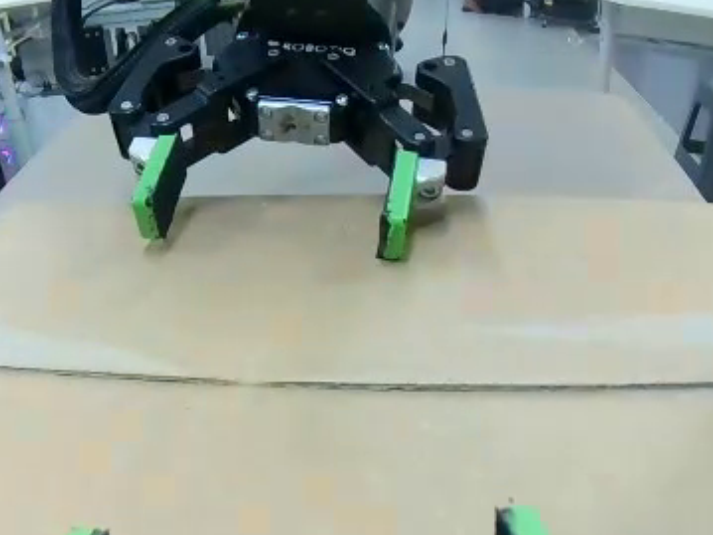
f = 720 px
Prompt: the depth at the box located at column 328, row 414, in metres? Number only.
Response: 0.196

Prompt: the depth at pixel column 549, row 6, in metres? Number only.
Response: 4.131

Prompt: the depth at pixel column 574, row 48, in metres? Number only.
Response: 3.658

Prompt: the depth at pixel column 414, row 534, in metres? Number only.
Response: 0.162

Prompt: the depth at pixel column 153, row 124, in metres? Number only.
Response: 0.274

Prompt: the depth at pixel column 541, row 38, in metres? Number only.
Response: 3.827

